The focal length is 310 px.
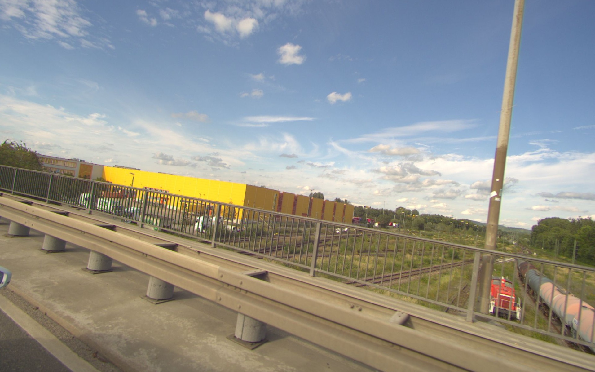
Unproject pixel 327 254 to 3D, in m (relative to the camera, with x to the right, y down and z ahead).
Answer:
(6.17, 12.69, 66.41)

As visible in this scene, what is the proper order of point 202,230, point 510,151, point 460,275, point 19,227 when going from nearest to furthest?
point 510,151
point 19,227
point 202,230
point 460,275

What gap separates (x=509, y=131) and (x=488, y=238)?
1.52m

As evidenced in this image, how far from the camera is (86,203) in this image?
30.7 ft

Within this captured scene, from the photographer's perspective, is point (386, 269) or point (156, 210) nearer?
point (156, 210)

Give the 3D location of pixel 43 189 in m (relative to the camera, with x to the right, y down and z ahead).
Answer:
(-8.78, -0.16, 10.52)

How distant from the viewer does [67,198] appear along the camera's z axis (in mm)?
9792

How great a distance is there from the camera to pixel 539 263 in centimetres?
384

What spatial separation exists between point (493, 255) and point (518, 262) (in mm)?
286

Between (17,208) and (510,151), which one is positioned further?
(17,208)

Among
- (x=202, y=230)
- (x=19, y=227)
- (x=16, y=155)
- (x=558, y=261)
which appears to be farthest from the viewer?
(x=16, y=155)

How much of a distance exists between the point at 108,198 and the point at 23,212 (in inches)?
163

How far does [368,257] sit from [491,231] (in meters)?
60.6

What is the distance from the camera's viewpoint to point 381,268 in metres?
58.7

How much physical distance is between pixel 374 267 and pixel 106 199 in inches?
2020

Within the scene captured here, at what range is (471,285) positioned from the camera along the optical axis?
55848 mm

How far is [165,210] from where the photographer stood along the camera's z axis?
7.52 m

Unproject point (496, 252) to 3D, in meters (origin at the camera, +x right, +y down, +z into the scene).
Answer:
(2.64, 0.75, 4.08)

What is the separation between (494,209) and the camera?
14.4 ft

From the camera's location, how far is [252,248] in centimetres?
5917

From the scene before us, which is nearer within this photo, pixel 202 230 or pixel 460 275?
pixel 202 230

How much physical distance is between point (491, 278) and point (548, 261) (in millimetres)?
689

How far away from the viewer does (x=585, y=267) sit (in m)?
3.61
